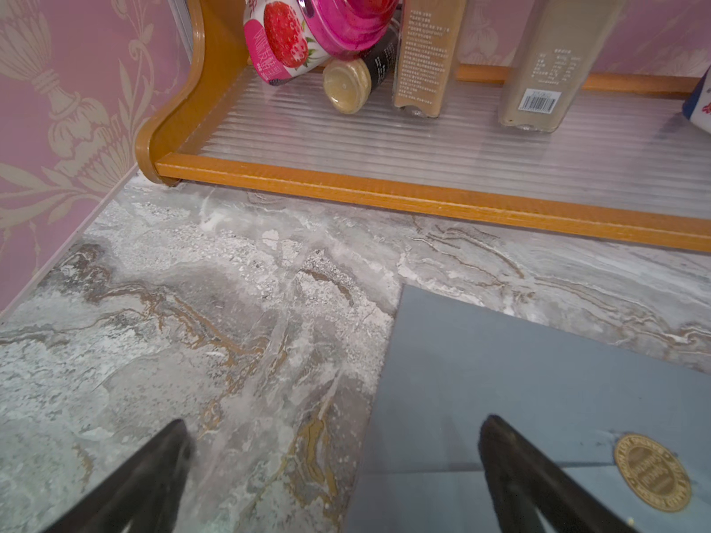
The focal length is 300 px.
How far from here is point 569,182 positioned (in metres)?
0.227

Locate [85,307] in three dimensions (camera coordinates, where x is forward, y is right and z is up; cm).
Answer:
(16.6, -16.0, -2.3)

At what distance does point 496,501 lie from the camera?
0.298ft

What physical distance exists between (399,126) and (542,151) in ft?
0.373

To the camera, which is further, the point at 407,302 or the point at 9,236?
the point at 9,236

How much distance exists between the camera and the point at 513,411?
0.141 metres

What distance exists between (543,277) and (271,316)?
16.1 cm

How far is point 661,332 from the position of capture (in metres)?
0.168

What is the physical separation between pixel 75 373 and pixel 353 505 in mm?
151

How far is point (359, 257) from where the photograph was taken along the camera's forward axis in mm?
191

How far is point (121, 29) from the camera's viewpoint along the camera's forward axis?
0.884 feet

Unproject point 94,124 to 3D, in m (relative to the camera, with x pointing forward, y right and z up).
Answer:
(0.260, -0.243, 0.124)

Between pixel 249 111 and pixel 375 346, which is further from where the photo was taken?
pixel 249 111

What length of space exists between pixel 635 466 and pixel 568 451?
2.5cm

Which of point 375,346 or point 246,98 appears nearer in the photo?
point 375,346

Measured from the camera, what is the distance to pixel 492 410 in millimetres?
141

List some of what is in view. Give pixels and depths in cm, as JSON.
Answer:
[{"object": "pink strawberry cup", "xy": [282, 41], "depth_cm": 21.3}]

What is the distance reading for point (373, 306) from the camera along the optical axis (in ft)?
0.564
